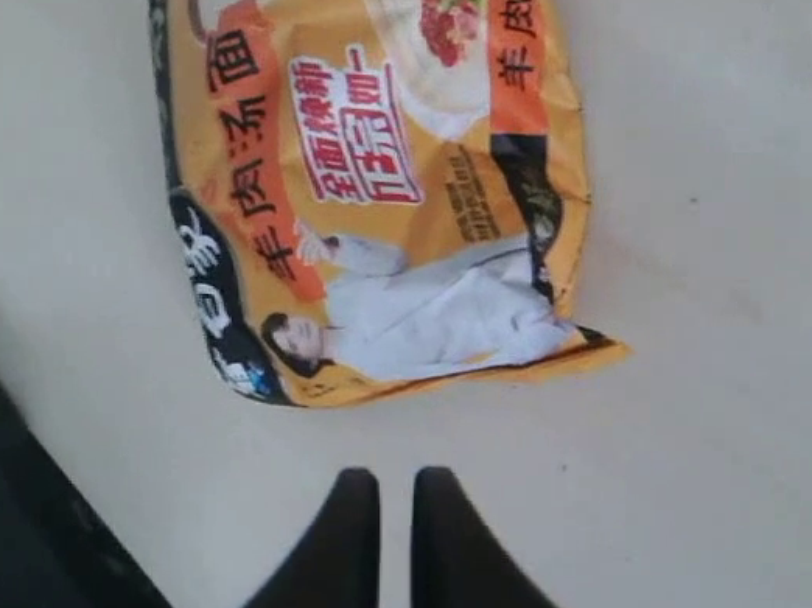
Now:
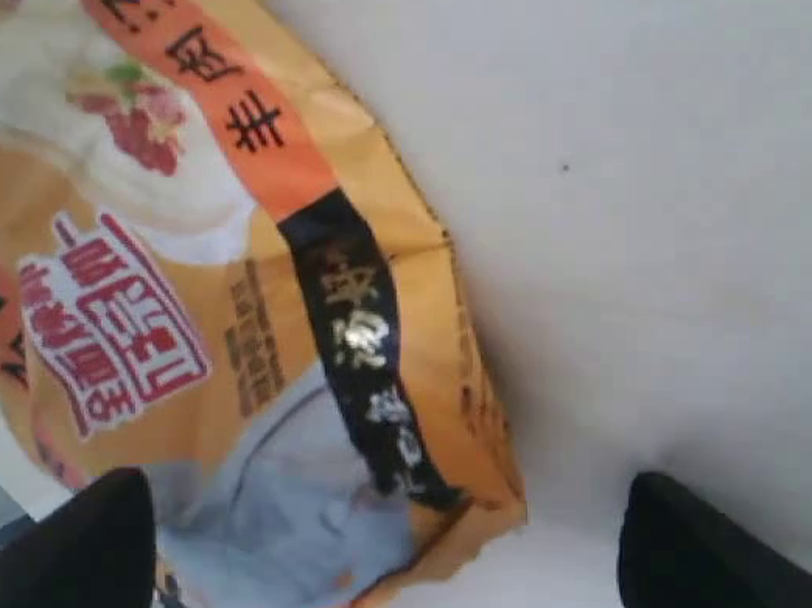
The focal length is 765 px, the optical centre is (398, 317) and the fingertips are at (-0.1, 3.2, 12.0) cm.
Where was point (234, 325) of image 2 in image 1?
[453, 182]
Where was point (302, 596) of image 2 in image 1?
[433, 358]
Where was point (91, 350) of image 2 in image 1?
[332, 144]
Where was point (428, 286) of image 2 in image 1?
[573, 222]
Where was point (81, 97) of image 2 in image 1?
out of view
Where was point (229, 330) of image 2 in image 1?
[449, 183]
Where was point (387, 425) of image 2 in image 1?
[548, 286]
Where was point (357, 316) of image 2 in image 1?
[543, 217]
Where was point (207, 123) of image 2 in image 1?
[487, 49]
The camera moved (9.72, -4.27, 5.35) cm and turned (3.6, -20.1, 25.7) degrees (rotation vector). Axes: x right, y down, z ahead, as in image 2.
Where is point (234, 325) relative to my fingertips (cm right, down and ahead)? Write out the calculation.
Match in image 1: (453, 182)
Lens distortion: small
Without the rotation = (453, 182) rotated by (-3.6, 20.1, -25.7) degrees = (669, 148)
Disparity in x = 669 − 234 = 435 px
Pixels from centre = 669 − 398 = 271 px
Depth = (focal length × move right − pixels from centre × move ahead) ÷ disparity = (765 × 9.72 − 271 × 5.35) ÷ 435 = (7435.8 − 1449.85) ÷ 435 = 5985.95 ÷ 435 = 13.8 cm
Right of the camera = (x − centre x) × depth ÷ focal length = (234 − 398) × 13.8 ÷ 765 = -3.0 cm
Down from the camera = (y − centre y) × depth ÷ focal length = (325 − 317) × 13.8 ÷ 765 = 0.1 cm
From the fingertips = (right, down, depth) − fingertips = (-3.0, 0.1, 13.8) − (-0.1, 3.2, 12.0) = (-2.9, -3.1, 1.8) cm
Would closing now pinch that exact spot? no
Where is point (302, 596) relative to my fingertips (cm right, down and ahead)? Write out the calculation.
Match in image 1: (433, 358)
Lens distortion: small
Without the rotation = (433, 358) rotated by (-3.6, 20.1, -25.7) degrees = (737, 326)
Disparity in x = 737 − 302 = 435 px
Pixels from centre = 737 − 398 = 339 px
Depth = (focal length × move right − pixels from centre × move ahead) ÷ disparity = (765 × 9.72 − 339 × 5.35) ÷ 435 = (7435.8 − 1813.65) ÷ 435 = 5622.15 ÷ 435 = 12.9 cm
Right of the camera = (x − centre x) × depth ÷ focal length = (302 − 398) × 12.9 ÷ 765 = -1.6 cm
Down from the camera = (y − centre y) × depth ÷ focal length = (596 − 317) × 12.9 ÷ 765 = 4.7 cm
From the fingertips = (right, down, depth) − fingertips = (-1.6, 4.7, 12.9) − (-0.1, 3.2, 12.0) = (-1.5, 1.5, 0.9) cm
Would closing now pinch that exact spot? maybe
